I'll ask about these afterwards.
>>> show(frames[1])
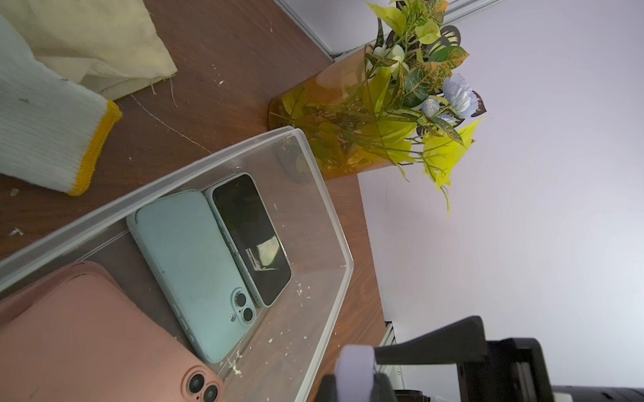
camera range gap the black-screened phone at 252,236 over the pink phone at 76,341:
16.2 centimetres
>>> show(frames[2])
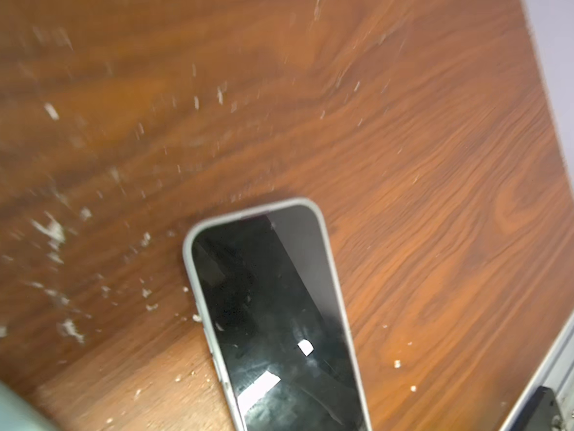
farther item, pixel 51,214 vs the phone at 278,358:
The phone at 278,358
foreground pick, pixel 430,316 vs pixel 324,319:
Pixel 324,319
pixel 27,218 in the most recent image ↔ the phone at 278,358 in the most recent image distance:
12.5 centimetres
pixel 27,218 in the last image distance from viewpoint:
13.4 centimetres
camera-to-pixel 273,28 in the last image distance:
19.5 centimetres
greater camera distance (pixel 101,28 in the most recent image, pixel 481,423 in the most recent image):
Pixel 481,423 in the most recent image
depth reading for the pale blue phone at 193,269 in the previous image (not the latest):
25.5 centimetres
